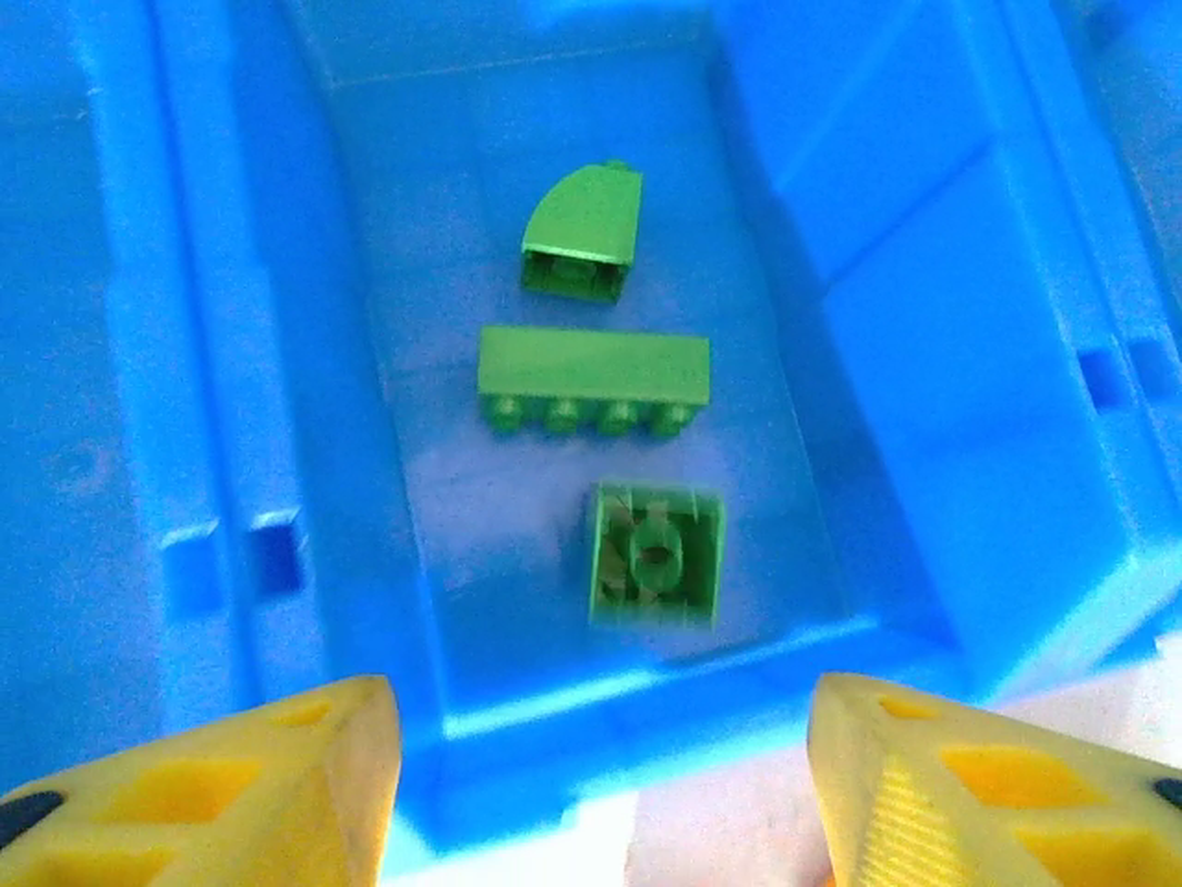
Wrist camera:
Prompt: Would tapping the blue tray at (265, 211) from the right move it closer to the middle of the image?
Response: No

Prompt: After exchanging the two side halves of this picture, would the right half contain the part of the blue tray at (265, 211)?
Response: Yes

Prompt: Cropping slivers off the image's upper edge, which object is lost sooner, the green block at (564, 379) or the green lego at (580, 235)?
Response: The green lego

